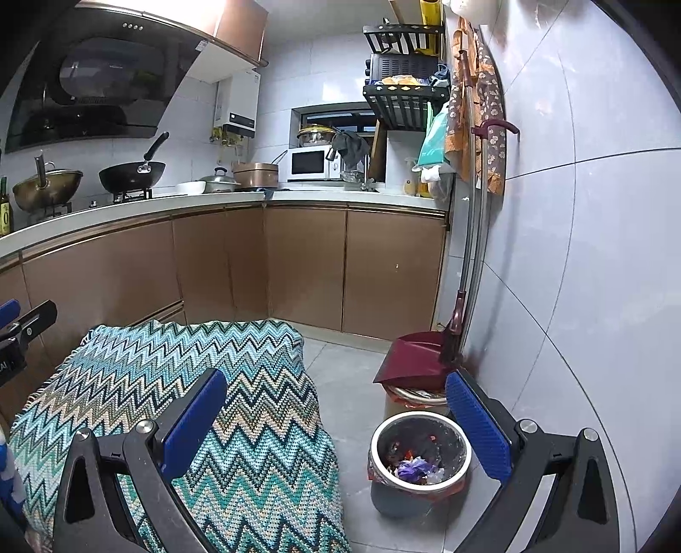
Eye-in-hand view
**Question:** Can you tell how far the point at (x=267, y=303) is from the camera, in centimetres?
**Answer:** 146.3

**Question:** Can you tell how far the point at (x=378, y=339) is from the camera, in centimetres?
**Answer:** 132.4

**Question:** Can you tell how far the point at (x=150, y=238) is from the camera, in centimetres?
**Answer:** 67.3

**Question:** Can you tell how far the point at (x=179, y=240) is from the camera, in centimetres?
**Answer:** 80.3

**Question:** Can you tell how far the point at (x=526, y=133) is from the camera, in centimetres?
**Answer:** 41.1

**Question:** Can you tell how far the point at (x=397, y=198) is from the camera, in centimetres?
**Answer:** 105.3

